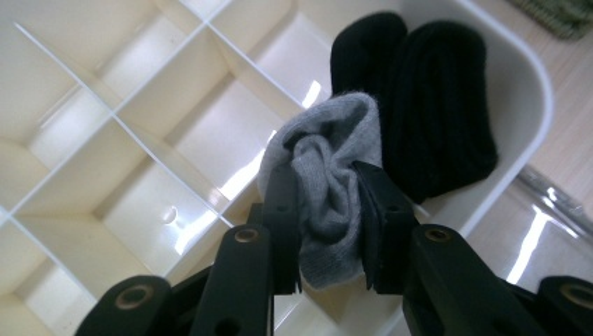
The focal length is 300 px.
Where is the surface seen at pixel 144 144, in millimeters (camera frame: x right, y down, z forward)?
(-64, -10, 127)

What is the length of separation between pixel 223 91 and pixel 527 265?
20.0cm

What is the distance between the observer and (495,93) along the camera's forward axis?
11.8 cm

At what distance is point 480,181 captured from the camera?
107 millimetres

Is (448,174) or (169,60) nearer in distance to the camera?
(448,174)

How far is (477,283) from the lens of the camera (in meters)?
0.053

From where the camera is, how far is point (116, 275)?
0.142 meters

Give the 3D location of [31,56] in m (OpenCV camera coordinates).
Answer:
(-0.129, -0.054, 0.147)

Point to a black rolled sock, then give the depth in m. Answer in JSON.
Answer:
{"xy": [420, 105], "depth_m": 0.111}

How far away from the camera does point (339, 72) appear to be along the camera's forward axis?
0.122 m

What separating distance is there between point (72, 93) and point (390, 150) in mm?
181

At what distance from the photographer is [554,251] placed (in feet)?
0.557

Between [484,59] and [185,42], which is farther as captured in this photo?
[185,42]

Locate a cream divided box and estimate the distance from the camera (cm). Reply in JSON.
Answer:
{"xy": [90, 140], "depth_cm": 12.8}

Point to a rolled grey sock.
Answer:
[329, 189]

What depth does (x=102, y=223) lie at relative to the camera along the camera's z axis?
0.168 meters

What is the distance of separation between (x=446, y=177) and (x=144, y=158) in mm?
155

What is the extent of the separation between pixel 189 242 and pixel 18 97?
11.5cm

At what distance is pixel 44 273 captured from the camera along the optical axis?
164 millimetres

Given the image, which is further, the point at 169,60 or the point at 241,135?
the point at 241,135
